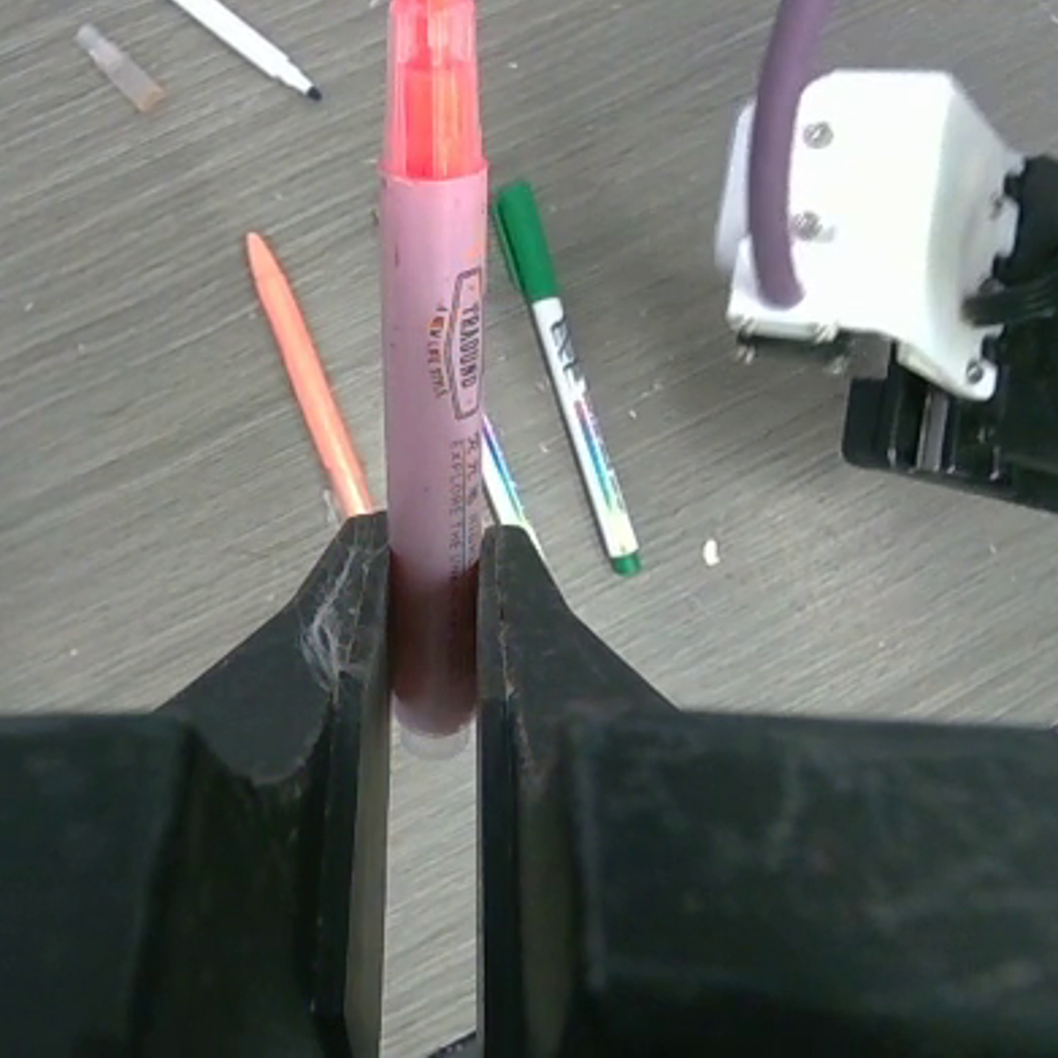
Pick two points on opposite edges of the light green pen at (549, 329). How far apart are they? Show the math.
True span ≈ 13.9 cm
Opposite edges: (507, 187), (623, 574)
Span in pixels = sqrt((623 - 507)^2 + (574 - 187)^2) = 404 px
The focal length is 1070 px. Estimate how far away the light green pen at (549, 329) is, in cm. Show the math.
Distance from the camera = focal length * true span / span in pixels = 1070 * 13.9 / 404 = 36.8 cm
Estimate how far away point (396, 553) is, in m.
0.12
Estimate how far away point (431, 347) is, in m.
0.11
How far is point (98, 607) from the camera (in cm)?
35.6
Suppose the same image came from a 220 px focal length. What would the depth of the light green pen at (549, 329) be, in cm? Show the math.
Distance from the camera = focal length * true span / span in pixels = 220 * 13.9 / 404 = 7.6 cm
